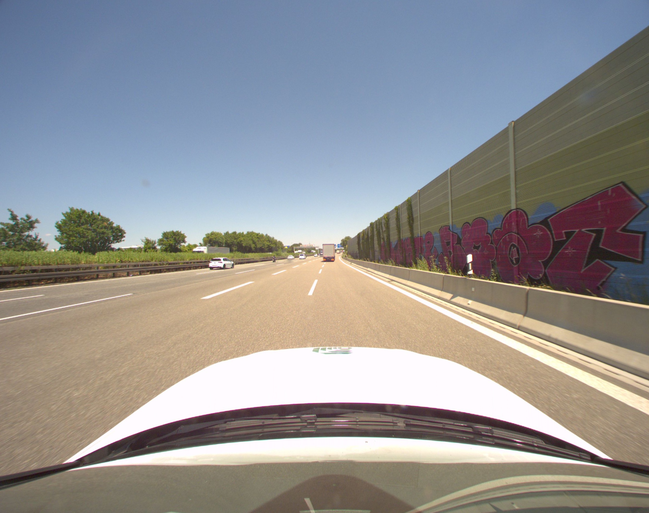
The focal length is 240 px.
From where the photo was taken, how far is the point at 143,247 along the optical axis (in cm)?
5331

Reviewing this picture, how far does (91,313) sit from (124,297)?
2.93 metres

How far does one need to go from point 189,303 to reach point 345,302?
536 cm

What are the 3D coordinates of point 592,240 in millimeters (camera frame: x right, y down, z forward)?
(5896, -313, 5435)

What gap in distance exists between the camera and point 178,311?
707cm

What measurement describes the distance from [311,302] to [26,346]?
610cm

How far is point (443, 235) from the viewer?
40.8ft

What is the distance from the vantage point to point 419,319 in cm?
569

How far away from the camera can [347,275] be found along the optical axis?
1897cm

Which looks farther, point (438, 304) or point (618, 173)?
point (438, 304)

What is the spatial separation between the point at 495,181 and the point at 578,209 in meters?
3.13

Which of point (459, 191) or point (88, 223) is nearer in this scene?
point (459, 191)

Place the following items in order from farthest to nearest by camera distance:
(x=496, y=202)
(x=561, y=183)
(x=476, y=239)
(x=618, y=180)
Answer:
1. (x=476, y=239)
2. (x=496, y=202)
3. (x=561, y=183)
4. (x=618, y=180)

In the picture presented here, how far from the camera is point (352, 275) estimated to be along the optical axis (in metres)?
18.7

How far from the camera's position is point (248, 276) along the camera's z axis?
19758 mm

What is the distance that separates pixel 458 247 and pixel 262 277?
1286 centimetres

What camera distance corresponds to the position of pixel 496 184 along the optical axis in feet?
27.6

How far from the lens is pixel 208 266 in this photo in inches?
1067

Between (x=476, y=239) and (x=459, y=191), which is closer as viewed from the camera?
(x=476, y=239)

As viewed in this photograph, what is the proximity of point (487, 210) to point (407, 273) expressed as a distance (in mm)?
4602

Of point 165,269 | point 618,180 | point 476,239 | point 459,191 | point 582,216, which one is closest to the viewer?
point 618,180

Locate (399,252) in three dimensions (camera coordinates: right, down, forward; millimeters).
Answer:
(5877, -191, 20161)

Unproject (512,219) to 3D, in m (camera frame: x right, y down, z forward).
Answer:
(5.84, -1.12, 7.72)
